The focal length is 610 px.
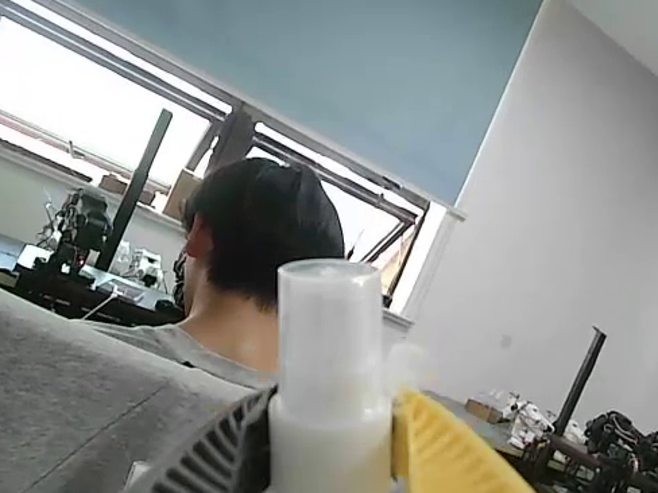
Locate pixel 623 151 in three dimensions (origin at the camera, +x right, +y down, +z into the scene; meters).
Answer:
(1.562, -0.503, 3.219)

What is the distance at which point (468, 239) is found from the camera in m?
3.00

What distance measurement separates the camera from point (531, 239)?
10.197ft

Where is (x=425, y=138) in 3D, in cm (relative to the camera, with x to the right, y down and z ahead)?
(43.3, -48.6, 274.2)

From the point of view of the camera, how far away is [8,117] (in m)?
2.45

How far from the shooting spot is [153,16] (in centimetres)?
235.1

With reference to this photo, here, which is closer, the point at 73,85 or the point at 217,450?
the point at 217,450

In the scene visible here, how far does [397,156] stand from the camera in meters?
2.70

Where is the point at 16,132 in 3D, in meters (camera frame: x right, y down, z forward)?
(-1.230, -0.447, 2.468)

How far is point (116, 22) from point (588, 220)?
2.43 meters

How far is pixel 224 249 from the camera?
0.71m

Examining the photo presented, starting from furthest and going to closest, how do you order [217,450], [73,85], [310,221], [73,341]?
[73,85] → [310,221] → [73,341] → [217,450]

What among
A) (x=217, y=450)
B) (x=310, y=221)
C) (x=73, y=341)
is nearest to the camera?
(x=217, y=450)

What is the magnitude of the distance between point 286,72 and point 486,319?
1561 millimetres

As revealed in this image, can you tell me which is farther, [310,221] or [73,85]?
[73,85]

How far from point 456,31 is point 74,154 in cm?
170.4

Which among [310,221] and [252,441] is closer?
[252,441]

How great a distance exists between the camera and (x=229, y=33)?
243.3 centimetres

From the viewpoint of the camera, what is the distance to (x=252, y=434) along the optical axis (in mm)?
110

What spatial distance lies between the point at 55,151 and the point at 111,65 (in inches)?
16.26

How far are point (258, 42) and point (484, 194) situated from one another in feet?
4.25

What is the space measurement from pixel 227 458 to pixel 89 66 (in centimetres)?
270.5

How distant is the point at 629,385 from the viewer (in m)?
3.08
